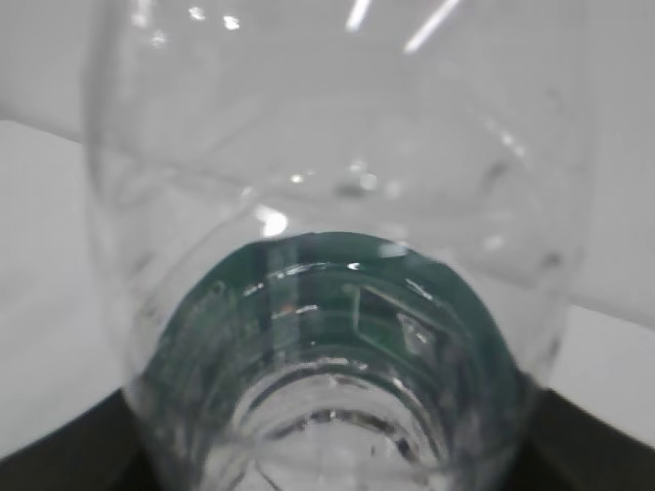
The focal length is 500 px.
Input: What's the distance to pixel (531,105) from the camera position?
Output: 44.0 centimetres
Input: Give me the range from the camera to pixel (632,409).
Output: 42.2 centimetres
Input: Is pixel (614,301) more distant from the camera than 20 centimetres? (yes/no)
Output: yes
